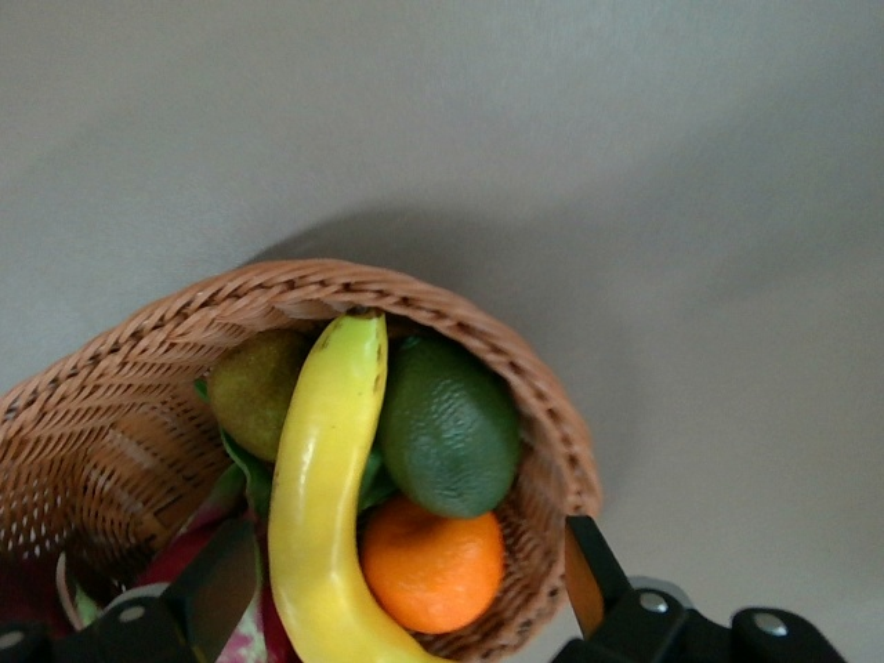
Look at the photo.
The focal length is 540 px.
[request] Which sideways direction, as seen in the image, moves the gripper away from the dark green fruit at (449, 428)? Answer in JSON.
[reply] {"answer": "left"}
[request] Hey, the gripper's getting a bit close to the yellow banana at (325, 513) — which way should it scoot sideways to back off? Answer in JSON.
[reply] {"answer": "right"}
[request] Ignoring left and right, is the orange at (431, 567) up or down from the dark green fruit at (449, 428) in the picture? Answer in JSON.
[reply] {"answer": "down"}
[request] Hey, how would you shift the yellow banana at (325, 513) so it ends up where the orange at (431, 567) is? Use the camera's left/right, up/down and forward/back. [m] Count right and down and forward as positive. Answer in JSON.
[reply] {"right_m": 0.042, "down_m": 0.035, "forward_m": 0.029}
